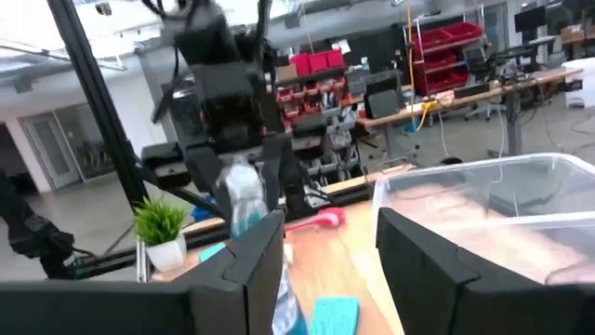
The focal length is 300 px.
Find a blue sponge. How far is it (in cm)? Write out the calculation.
Position in the image: (336, 314)
Opposite edges: (311, 315), (358, 315)
Size in the image = 358 - 311 = 47 px
True size ≈ 6.4 cm
Distance from the camera = focal length × true size / size in the image = 300 × 6.4 / 47 = 40.9 cm
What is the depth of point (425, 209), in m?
0.50
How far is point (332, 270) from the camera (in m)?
0.53
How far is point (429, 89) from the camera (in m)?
4.58
